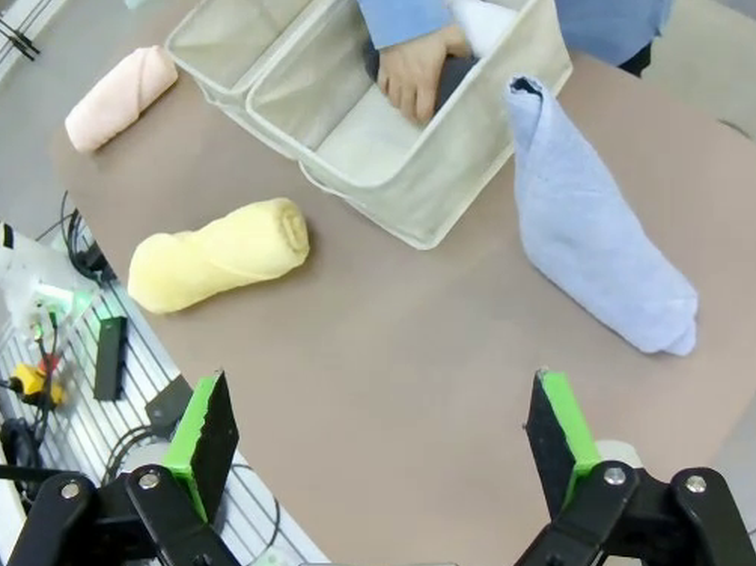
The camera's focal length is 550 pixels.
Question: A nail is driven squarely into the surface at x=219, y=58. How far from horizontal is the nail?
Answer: 1 degree

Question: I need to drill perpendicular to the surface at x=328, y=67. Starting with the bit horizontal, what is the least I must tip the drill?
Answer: 0 degrees

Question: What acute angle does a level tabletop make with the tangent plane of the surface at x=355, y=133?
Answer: 2 degrees

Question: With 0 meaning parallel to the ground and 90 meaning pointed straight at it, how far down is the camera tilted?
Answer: 61 degrees

